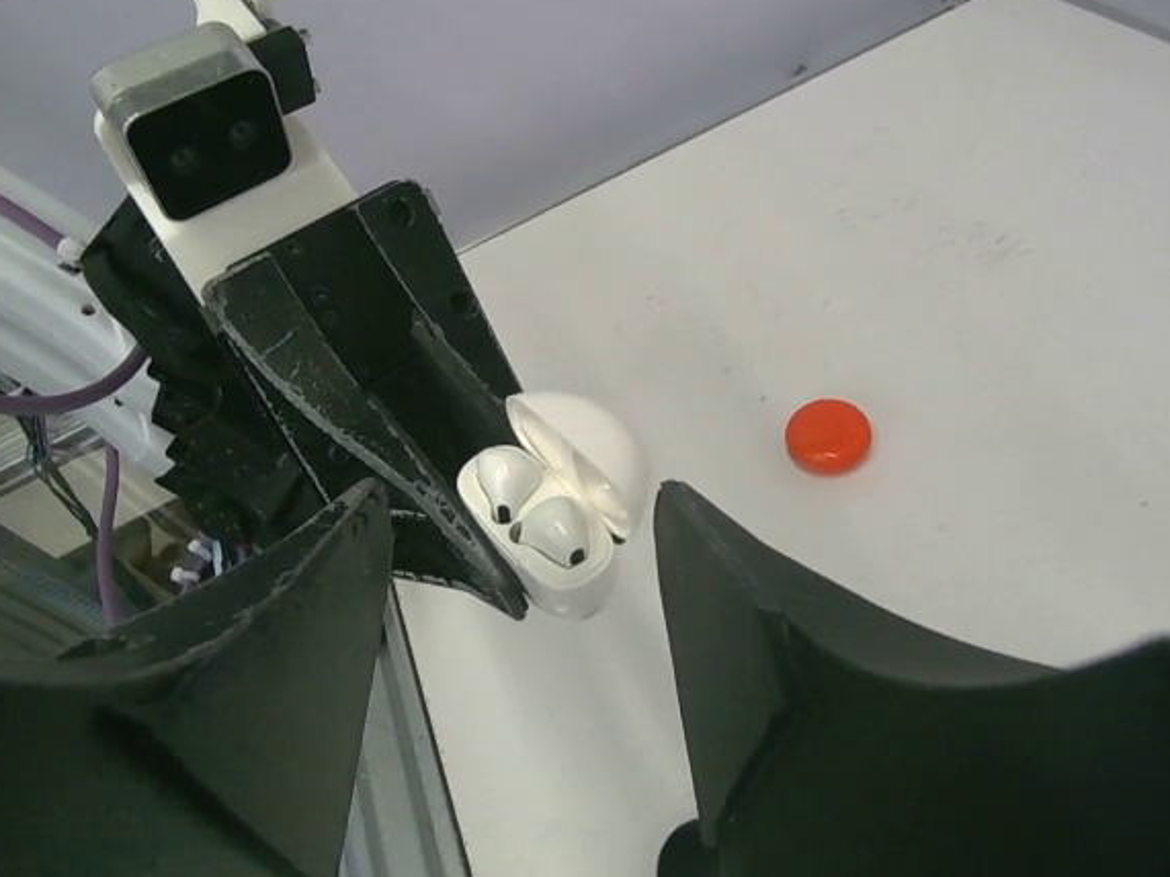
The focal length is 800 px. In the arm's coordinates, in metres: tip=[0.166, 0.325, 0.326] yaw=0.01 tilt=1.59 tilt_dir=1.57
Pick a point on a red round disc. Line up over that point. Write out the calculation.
Red round disc: pixel (826, 435)
Going straight down, the gripper lands at: (576, 582)
Gap right in the image ≈ 0.091 m
Gap up in the image ≈ 0.207 m
Image right, in the arm's axes = (cos(yaw), sin(yaw)) = (cos(0.01), sin(0.01)) = (1.000, 0.010)
Image up, in the arm's axes = (-sin(yaw), cos(yaw)) = (-0.010, 1.000)
Move = gap right * image right + gap up * image up = 0.091 * (1.000, 0.010) + 0.207 * (-0.010, 1.000) = (0.089, 0.208) m
Target = tip + move = (0.166, 0.325) + (0.089, 0.208) = (0.255, 0.533) m
Distance to move = sqrt(0.089^2 + 0.208^2) = 0.226 m
Lined up before moving (within 0.02 m)? 0.226 >= 0.02, so no
